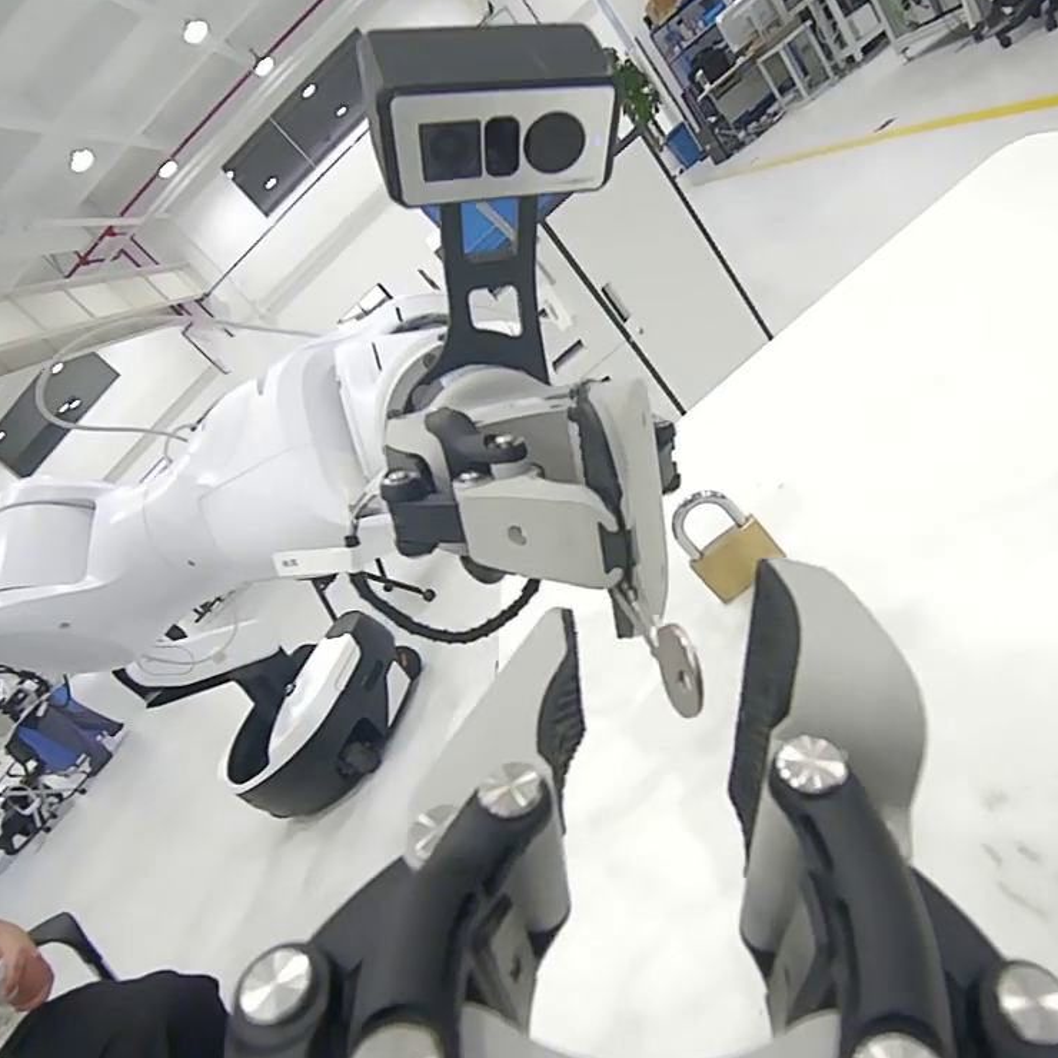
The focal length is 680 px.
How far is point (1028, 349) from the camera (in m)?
0.352
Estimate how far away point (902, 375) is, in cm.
42.1
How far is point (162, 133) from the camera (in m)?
5.511
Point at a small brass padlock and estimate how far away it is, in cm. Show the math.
Position in the image: (731, 556)
Edges: (693, 568), (746, 515)
Size in the image = √((746 - 693)² + (568 - 515)²) = 75 px
Actual size ≈ 4.0 cm
Distance from the camera = focal length × actual size / size in the image = 680 × 4.0 / 75 = 36.3 cm
